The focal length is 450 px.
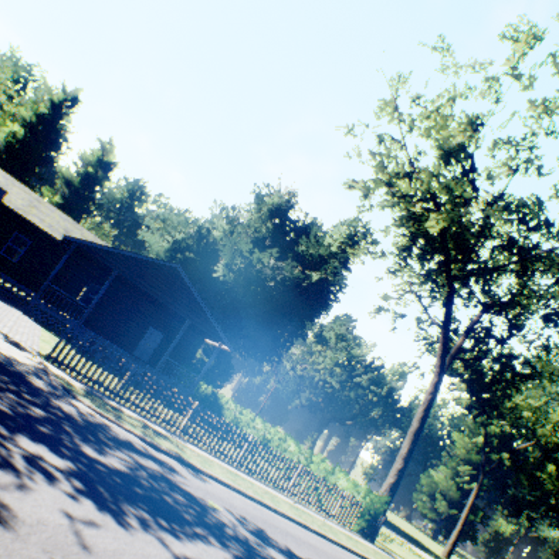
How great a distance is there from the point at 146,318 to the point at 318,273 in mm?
16975

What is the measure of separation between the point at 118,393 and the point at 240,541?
7513 millimetres

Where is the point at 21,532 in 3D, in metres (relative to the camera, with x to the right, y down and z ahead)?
(-2.35, 2.31, 3.81)

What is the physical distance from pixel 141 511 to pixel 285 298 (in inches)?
1457

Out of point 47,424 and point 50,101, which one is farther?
point 50,101

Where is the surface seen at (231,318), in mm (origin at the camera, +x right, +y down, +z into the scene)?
(-4710, 3954, 43505)

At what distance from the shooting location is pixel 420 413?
22.4 meters

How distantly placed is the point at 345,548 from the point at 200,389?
24611 millimetres

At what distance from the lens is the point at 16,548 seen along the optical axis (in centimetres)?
354

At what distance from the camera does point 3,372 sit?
28.6 ft

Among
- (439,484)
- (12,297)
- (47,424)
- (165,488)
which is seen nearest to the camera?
(47,424)

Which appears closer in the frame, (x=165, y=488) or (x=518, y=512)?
(x=165, y=488)

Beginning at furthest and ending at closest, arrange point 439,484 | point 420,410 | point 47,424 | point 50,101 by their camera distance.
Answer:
point 439,484 > point 50,101 > point 420,410 > point 47,424

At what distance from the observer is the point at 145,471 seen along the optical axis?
8138 millimetres

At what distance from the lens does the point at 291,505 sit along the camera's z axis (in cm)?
1437

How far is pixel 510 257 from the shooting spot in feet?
75.3

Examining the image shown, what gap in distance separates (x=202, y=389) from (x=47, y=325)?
15161 millimetres

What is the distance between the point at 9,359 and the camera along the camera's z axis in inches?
395

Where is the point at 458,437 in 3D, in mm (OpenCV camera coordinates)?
(27919, 25140, 71599)

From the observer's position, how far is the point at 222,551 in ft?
21.5

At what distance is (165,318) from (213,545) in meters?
25.0

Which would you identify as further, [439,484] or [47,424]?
[439,484]

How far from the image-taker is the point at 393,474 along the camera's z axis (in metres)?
21.5
